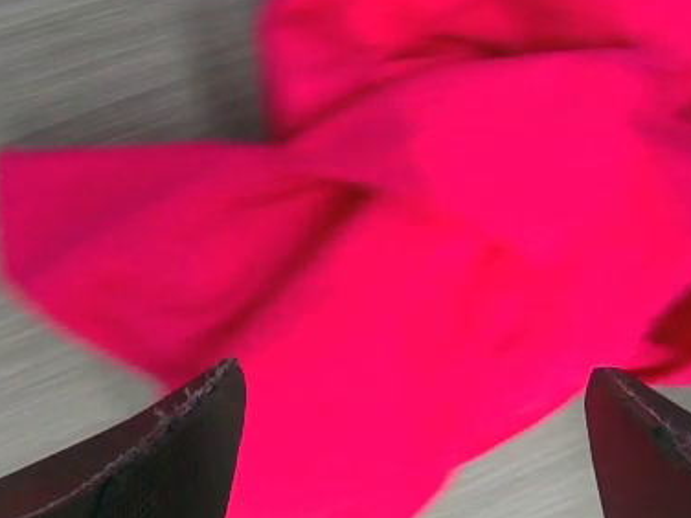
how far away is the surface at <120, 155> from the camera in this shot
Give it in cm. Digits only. 23.3
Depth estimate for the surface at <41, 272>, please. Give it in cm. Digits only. 24.2
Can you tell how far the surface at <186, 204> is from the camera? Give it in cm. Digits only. 23.1
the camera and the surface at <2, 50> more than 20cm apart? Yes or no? Yes.
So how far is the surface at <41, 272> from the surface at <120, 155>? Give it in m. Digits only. 0.047
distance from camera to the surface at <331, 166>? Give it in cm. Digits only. 22.4
